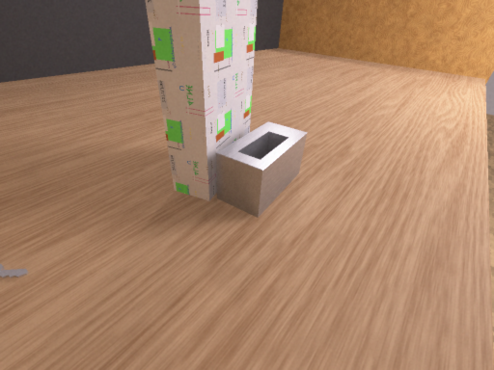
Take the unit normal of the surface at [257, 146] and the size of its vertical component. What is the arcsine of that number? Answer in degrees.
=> 0 deg.
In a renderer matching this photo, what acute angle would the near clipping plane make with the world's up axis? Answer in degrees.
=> 36 deg.
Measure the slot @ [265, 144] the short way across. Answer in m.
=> 0.029 m.
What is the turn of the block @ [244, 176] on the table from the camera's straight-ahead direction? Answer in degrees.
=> 31 deg.
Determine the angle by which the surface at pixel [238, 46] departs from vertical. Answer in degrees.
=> 0 deg.
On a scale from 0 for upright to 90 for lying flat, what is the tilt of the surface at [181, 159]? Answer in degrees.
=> 0 deg.
